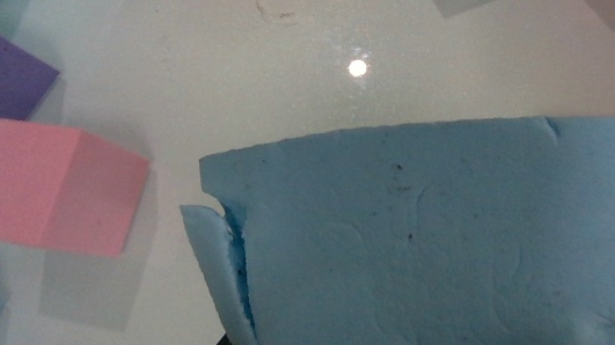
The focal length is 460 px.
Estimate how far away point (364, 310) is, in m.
0.061
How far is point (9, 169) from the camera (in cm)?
23.4
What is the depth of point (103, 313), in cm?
27.2
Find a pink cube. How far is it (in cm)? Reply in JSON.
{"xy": [64, 189], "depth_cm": 23.1}
